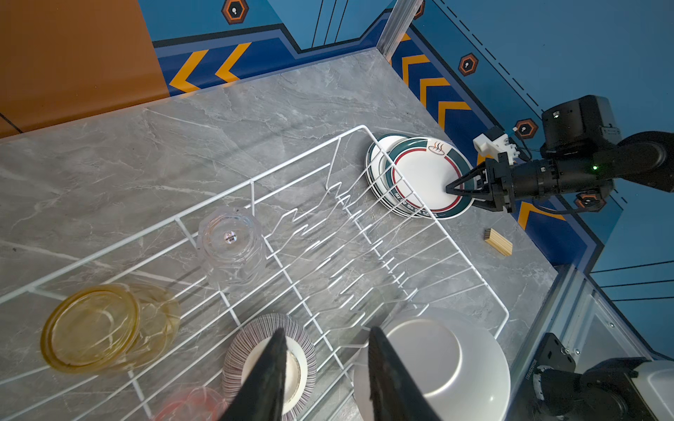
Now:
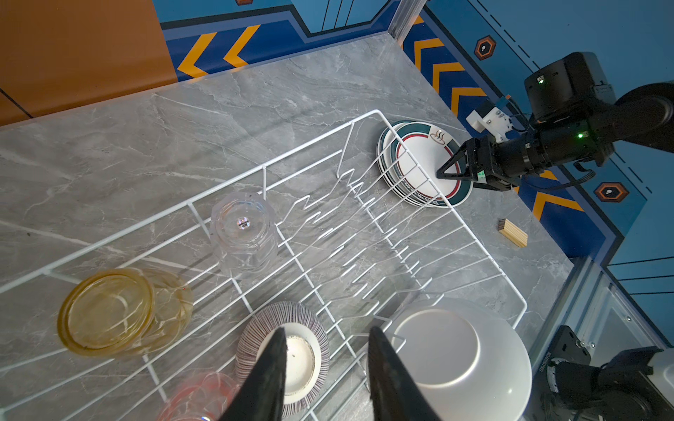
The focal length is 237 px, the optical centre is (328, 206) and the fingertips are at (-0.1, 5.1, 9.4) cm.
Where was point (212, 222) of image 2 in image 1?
[200, 237]
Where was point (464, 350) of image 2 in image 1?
[447, 359]
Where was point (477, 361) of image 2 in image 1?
[459, 371]
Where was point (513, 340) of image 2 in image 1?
[494, 349]
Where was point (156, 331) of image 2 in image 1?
[141, 346]
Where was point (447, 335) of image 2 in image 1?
[431, 345]
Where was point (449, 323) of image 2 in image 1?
[434, 333]
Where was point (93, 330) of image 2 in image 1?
[77, 347]
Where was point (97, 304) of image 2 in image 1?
[82, 320]
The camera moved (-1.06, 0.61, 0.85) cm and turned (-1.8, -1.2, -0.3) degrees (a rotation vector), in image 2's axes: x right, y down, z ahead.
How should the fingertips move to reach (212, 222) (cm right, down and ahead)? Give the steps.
Same point in image 1: (200, 237)
Lens distortion: small
Without the rotation = (200, 237) rotated by (1.8, 1.2, 0.3) degrees = (207, 229)
Disparity in y = 229 − 222 = 7 px, too small to triangulate
Depth ≈ 23.8 cm
Right of the camera = (x − centre x) × depth / focal length = (212 − 328) × 23.8 / 237 = -11.6 cm
Down from the camera = (y − centre y) × depth / focal length = (222 − 206) × 23.8 / 237 = 1.6 cm
From the fingertips = (right, down, depth) − fingertips = (-11.6, 1.6, 23.8) − (-0.1, 5.1, 9.4) = (-11.5, -3.5, 14.4) cm
Would the fingertips close on that exact spot? no
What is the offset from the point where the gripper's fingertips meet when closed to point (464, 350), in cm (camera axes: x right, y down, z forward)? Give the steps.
Same point in image 1: (447, 359)
Lens distortion: small
Without the rotation = (447, 359) rotated by (1.8, 1.2, 0.3) degrees = (450, 351)
Disparity in x = 450 − 464 = -14 px
Pixels from centre = 450 − 328 = 122 px
Depth = (focal length × move right − pixels from centre × move ahead) / disparity = (237 × (-1.06) − 122 × 0.85) / (-14) = (-251.22 − 103.7) / (-14) = -354.92 / (-14) = 25.4 cm
Right of the camera ≈ 14.6 cm
Down from the camera ≈ 14.5 cm
From the fingertips = (right, down, depth) − fingertips = (14.6, 14.5, 25.4) − (-0.1, 5.1, 9.4) = (14.7, 9.4, 16.0) cm
Would the fingertips close on that exact spot? no
